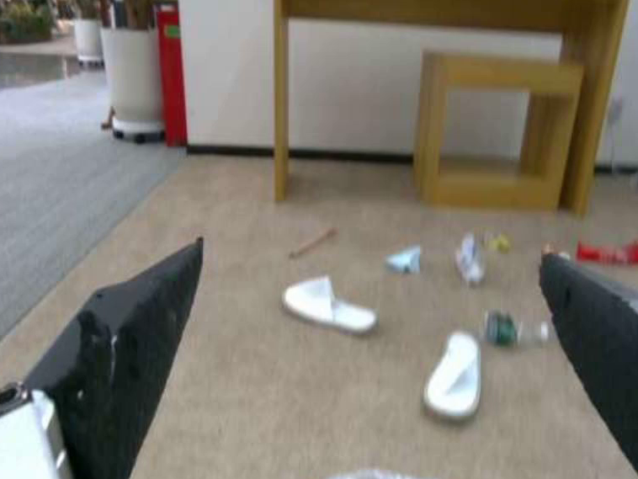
Does the surface at (23,327) appear closer to the camera than the surface at (4,166) in this picture?
(a) No (b) Yes
-> b
what depth is the surface at (318,385) at
(a) 1.347 m (b) 0.824 m (c) 0.504 m (d) 0.308 m
-> b
Compute the depth of the surface at (226,392) in camera coordinates.
(a) 3.435 m (b) 1.660 m (c) 0.802 m
-> c
how far away is the surface at (427,412) from the camera in this shot
(a) 0.470 m (b) 0.767 m
-> b
Check which of the surface at (598,188) and the surface at (254,205) is farther from the camera.
(a) the surface at (598,188) (b) the surface at (254,205)
-> a
Roughly how far is the surface at (318,385) from the surface at (226,392) in the actual scene?
(a) 0.111 m (b) 0.297 m (c) 0.182 m
-> c
Find the distance between the surface at (23,327) and the surface at (4,166).
(a) 0.826 m (b) 0.526 m (c) 1.300 m
-> c
